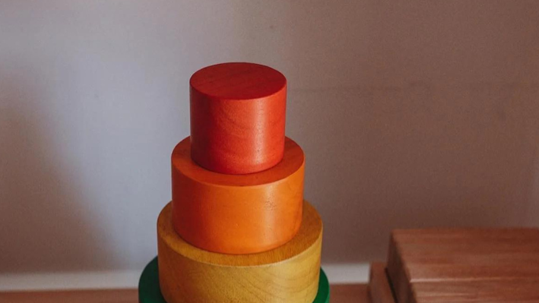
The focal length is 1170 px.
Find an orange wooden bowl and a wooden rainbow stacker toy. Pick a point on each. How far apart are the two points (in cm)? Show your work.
Orange wooden bowl: pixel (237, 204), depth ≈ 66.7 cm
Wooden rainbow stacker toy: pixel (234, 287), depth ≈ 68.6 cm
Offset across the image ≈ 4.7 cm
Depth offset = 68.6 - 66.7 = 1.9 cm
Straight-line distance = √(offset across the image² + depth offset²) = √(4.7² + 1.9²) = 5.1 cm
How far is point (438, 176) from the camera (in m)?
0.872
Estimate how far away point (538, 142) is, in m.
0.854
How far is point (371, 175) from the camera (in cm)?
87.0
